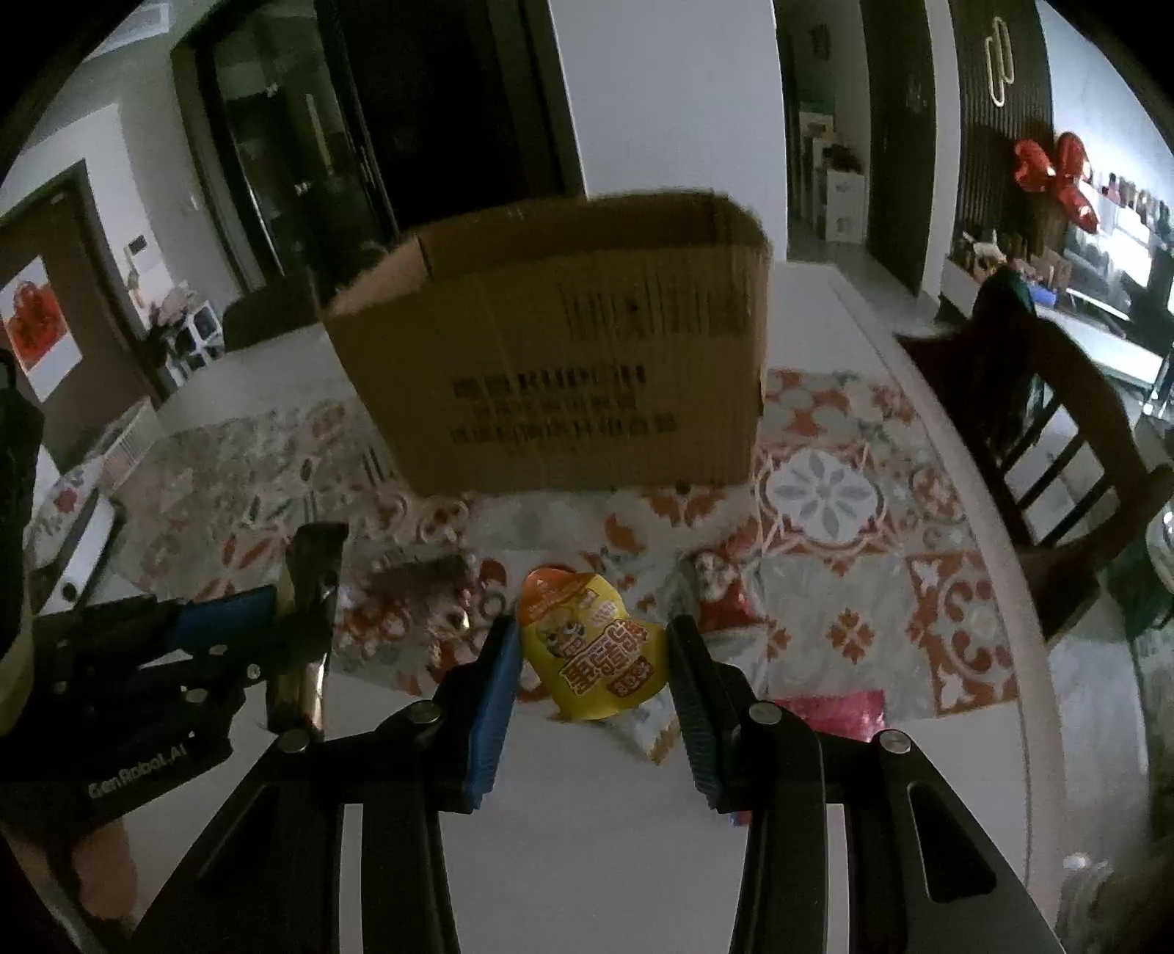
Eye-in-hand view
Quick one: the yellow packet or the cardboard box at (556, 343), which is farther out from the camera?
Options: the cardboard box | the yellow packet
the cardboard box
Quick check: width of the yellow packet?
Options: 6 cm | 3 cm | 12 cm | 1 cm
3 cm
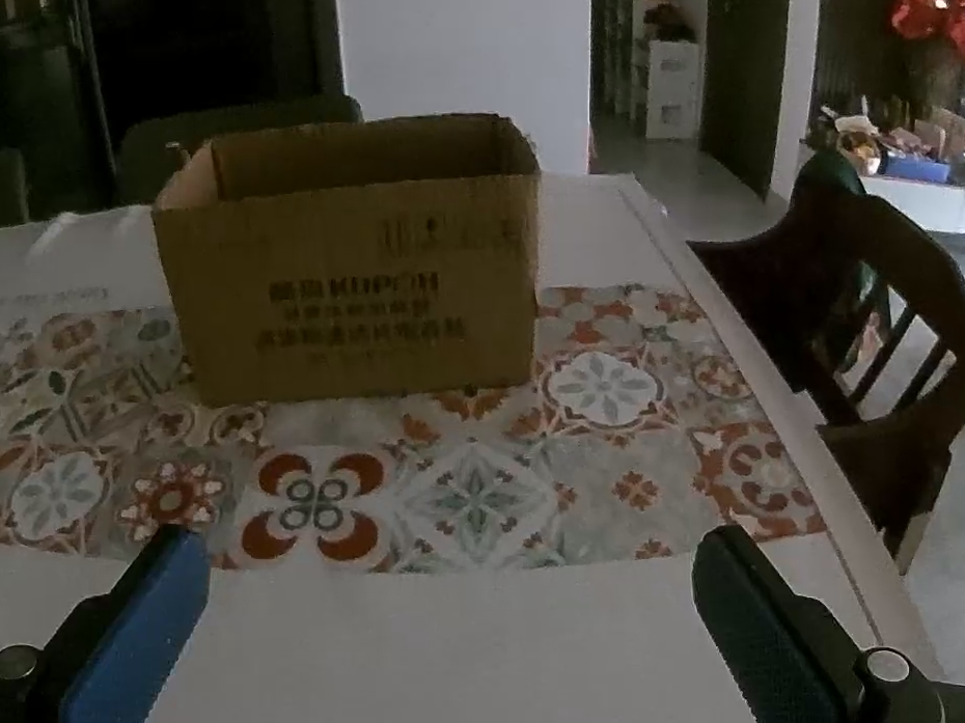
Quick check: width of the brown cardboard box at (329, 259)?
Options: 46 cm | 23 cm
23 cm
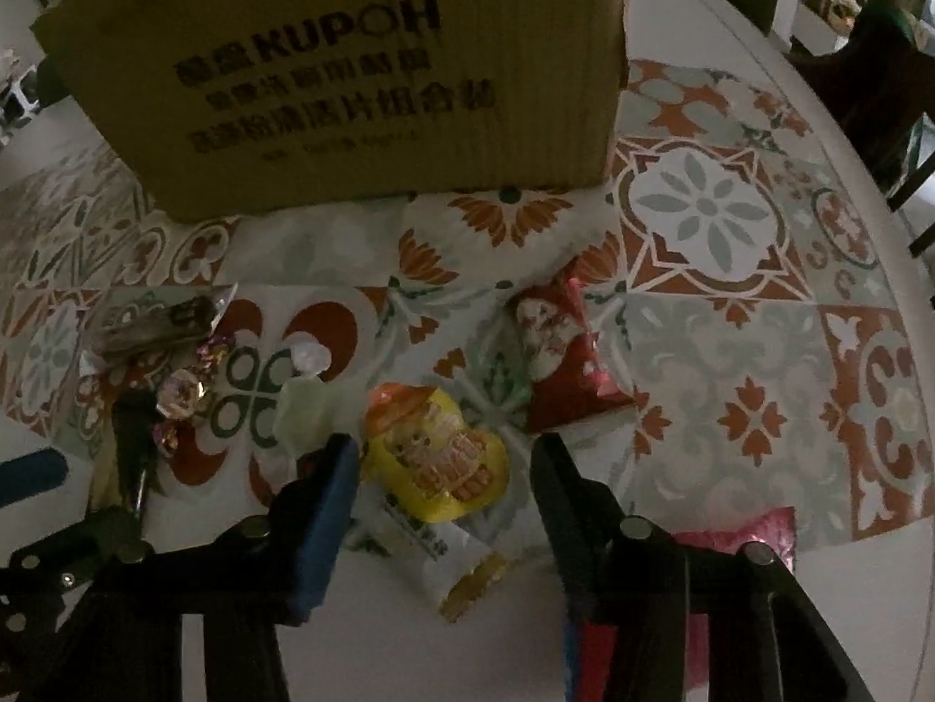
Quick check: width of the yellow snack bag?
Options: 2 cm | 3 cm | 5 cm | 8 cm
3 cm
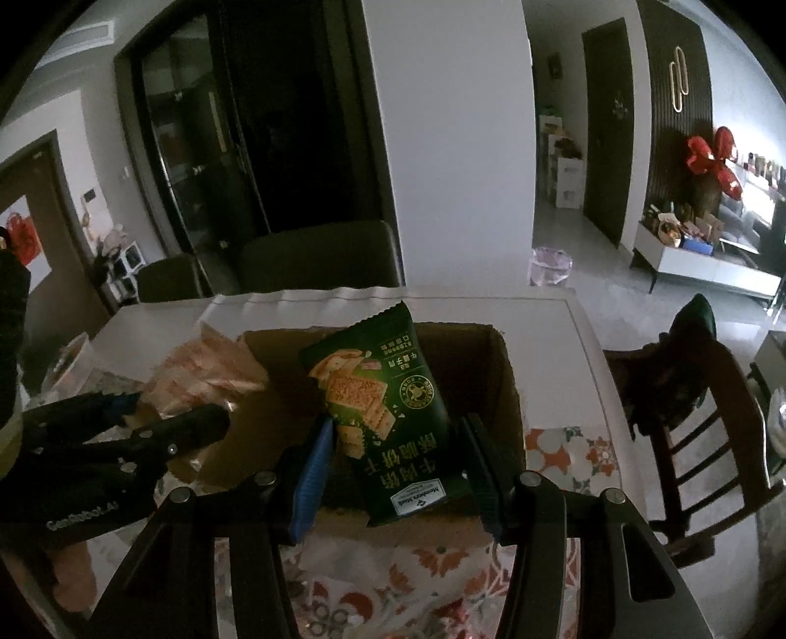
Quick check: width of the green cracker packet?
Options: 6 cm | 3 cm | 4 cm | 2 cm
4 cm
